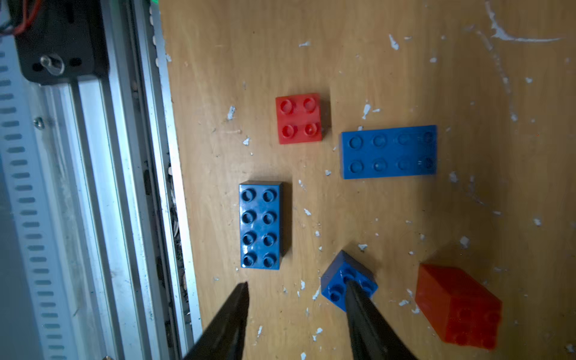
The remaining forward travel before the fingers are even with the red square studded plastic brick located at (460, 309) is 2 centimeters.
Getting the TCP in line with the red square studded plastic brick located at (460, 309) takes 11 centimeters to the right and 4 centimeters down.
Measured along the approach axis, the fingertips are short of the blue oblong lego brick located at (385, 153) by 7 centimeters.
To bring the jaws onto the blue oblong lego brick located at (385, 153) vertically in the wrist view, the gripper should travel 4 centimeters up.
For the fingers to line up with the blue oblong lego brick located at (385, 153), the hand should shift 6 centimeters to the right.
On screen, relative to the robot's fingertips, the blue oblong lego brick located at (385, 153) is higher.
